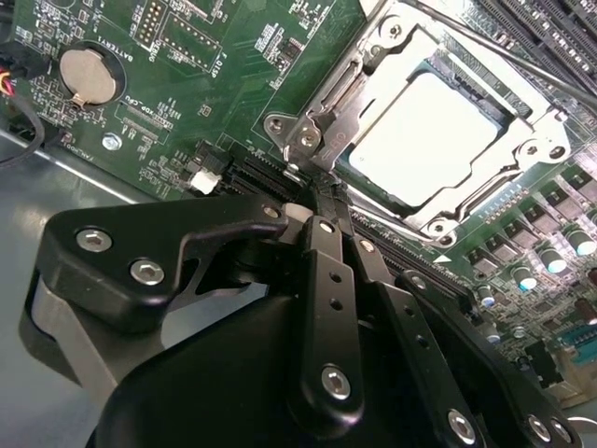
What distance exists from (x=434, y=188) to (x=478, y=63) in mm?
47

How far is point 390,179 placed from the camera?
14.6 cm

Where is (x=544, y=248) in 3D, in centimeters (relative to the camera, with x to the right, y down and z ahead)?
(11.5, 1.2, 17.0)

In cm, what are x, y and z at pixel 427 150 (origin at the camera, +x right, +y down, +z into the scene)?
(4.9, -2.7, 13.7)

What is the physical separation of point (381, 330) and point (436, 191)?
0.260 feet

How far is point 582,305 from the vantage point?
0.186 m

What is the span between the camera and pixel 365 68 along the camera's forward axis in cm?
12.5

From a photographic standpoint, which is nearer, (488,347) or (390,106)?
(488,347)

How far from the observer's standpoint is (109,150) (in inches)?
6.16

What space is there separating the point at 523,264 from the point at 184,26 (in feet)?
0.589

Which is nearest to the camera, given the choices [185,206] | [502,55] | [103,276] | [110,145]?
[103,276]

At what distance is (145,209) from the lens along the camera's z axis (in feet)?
0.280

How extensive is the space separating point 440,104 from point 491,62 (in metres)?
0.021

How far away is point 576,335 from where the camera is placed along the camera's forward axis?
0.657 ft

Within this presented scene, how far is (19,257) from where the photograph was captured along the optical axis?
14.7 centimetres

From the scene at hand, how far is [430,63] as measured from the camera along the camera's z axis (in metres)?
0.122

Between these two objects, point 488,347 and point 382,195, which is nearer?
point 488,347

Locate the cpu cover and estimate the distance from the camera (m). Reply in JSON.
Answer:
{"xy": [522, 201], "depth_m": 0.156}
